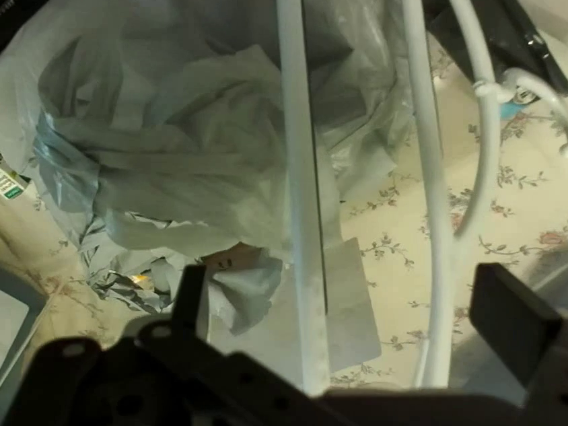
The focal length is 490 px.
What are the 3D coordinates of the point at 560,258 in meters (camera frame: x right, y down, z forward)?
(0.282, 0.046, 0.525)

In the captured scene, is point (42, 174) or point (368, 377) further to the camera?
point (368, 377)

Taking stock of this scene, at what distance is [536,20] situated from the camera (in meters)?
0.373

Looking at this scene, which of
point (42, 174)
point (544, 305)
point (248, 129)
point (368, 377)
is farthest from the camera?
point (368, 377)

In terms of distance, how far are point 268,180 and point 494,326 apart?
11.3 cm

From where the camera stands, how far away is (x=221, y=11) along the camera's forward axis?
26.3 centimetres

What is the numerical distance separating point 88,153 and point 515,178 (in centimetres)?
40.6

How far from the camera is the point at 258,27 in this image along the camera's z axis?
0.268 m

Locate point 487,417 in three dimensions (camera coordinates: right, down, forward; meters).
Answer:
(0.037, 0.037, 0.092)

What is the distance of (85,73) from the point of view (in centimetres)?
19.1

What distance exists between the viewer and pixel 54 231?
526mm

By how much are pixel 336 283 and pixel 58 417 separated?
0.296m

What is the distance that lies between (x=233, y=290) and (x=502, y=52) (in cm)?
23.5

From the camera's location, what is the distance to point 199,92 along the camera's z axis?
18.7 centimetres

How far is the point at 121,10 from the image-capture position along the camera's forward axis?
0.267 meters

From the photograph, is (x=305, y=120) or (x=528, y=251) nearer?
(x=305, y=120)

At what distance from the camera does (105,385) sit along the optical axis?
106mm

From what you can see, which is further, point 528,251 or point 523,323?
point 528,251

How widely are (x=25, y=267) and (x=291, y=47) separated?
49.4 cm

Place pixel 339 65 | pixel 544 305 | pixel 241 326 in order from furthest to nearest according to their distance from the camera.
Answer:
pixel 241 326 → pixel 339 65 → pixel 544 305

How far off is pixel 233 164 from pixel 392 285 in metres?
0.398

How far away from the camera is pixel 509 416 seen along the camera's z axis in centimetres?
9.1

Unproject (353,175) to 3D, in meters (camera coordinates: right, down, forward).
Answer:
(0.048, -0.026, 0.346)
